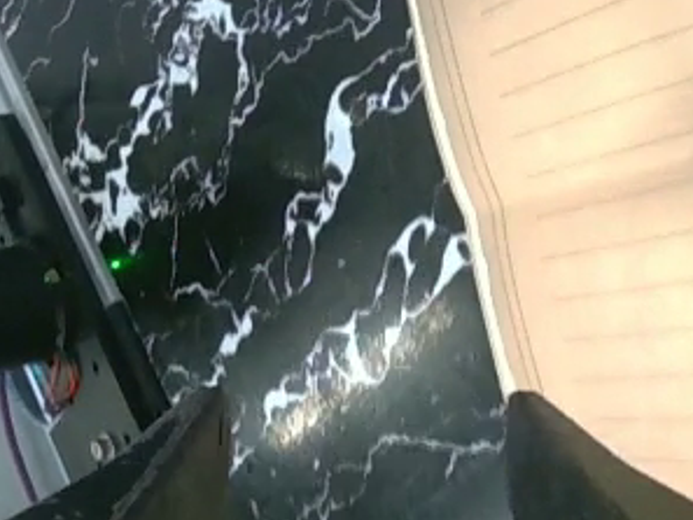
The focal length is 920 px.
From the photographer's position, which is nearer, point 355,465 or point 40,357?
point 355,465

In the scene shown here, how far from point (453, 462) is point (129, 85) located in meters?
0.22

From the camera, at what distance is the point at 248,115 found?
0.35 metres

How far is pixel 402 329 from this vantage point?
1.029 feet

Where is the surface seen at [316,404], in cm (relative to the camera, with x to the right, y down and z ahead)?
(-1.2, 5.6, 35.4)

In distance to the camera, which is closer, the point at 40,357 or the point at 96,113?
the point at 96,113

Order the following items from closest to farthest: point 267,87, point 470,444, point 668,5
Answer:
1. point 668,5
2. point 470,444
3. point 267,87

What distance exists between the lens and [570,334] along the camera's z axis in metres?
0.26

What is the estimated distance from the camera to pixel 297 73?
0.33 m

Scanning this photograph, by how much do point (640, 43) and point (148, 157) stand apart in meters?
0.24

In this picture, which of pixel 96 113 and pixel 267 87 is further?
pixel 96 113

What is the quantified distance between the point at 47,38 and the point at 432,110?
25.5 cm

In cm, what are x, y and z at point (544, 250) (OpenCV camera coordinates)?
(5.7, -0.3, 26.1)

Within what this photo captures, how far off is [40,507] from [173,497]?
0.01 metres

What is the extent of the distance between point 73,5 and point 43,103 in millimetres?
62

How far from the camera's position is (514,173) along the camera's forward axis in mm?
265

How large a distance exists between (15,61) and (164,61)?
140 mm

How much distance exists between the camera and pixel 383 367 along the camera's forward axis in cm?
32.3

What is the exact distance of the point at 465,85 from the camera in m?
0.27

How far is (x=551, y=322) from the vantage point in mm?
264

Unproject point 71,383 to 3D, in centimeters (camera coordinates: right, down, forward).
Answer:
(-14.3, 6.5, 47.9)

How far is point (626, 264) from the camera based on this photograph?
24.1 cm

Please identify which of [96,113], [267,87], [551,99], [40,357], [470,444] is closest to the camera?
[551,99]
